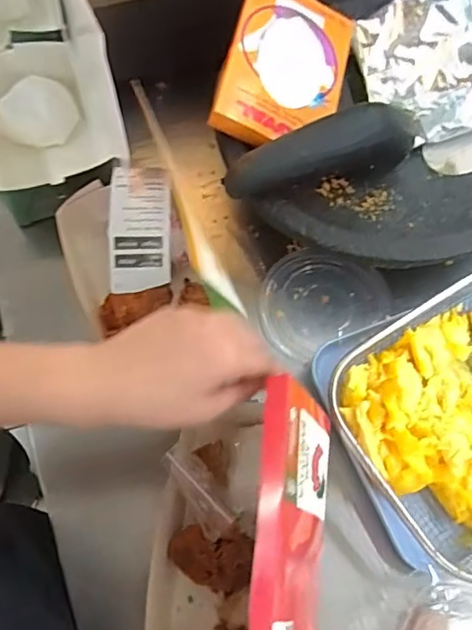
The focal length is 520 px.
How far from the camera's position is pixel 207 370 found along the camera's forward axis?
32.0 cm

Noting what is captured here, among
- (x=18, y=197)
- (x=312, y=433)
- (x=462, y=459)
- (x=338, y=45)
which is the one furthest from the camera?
(x=338, y=45)

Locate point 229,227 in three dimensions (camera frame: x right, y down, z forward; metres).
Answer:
(-0.008, -0.093, 0.574)

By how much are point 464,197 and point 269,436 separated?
1.157 ft

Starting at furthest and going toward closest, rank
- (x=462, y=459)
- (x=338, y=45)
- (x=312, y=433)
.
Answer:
(x=338, y=45) > (x=462, y=459) > (x=312, y=433)

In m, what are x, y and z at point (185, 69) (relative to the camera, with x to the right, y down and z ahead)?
(-0.060, -0.283, 0.633)

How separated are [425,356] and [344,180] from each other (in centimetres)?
20.3

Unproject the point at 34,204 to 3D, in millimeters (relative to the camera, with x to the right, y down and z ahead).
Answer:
(-202, -110, 534)

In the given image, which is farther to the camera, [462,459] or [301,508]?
[462,459]

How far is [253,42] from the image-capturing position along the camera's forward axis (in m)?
0.539

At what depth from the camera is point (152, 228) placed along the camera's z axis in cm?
49.4

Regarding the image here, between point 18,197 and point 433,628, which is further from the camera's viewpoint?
point 18,197

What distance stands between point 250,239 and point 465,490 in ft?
1.045

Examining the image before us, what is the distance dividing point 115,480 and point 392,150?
45.1 centimetres

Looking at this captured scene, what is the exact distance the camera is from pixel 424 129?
1.871ft

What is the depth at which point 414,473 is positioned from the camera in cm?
43.5

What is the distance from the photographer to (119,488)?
1.899 feet

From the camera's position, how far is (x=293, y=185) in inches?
19.73

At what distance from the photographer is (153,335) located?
33.9cm

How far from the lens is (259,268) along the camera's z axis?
0.553 m

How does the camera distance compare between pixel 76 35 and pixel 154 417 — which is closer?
pixel 154 417

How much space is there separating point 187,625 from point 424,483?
0.228 metres

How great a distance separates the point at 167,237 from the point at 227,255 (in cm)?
8.3
